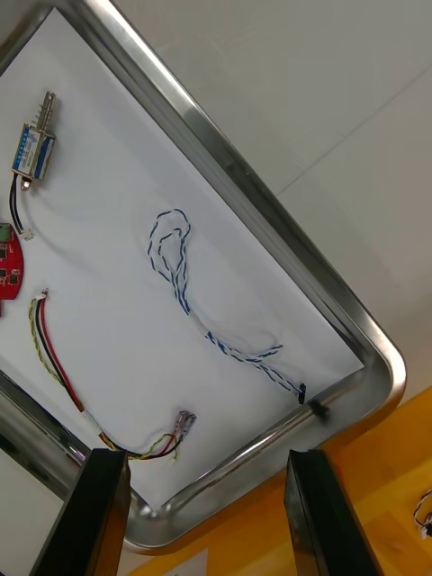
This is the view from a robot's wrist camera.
[request] Depth reading at the surface at column 80, row 373?
[reply] ~268 millimeters
[request] Depth reading at the surface at column 222, row 301?
[reply] ~248 millimeters
[request] Depth reading at the surface at column 302, row 328?
[reply] ~251 millimeters
[request] Depth reading at the surface at column 139, row 297?
[reply] ~249 millimeters
[request] Depth reading at the surface at column 322, row 421?
[reply] ~252 millimeters
[request] Depth reading at the surface at column 135, row 103?
[reply] ~216 millimeters
